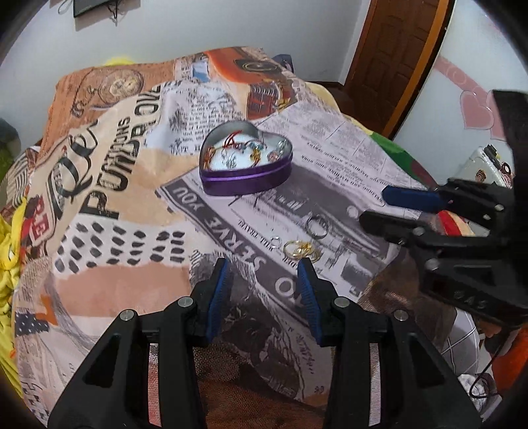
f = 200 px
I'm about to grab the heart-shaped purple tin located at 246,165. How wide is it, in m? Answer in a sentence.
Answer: The breadth of the heart-shaped purple tin located at 246,165 is about 0.099 metres.
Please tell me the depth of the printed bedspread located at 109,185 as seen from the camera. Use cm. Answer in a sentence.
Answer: The printed bedspread located at 109,185 lies at roughly 15.1 centimetres from the camera.
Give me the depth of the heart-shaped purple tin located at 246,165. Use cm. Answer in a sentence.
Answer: The z-distance from the camera to the heart-shaped purple tin located at 246,165 is 20.3 centimetres.
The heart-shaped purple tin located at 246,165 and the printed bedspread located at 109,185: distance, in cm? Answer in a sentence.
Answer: As the crow flies, the heart-shaped purple tin located at 246,165 to the printed bedspread located at 109,185 is 14.2 centimetres.
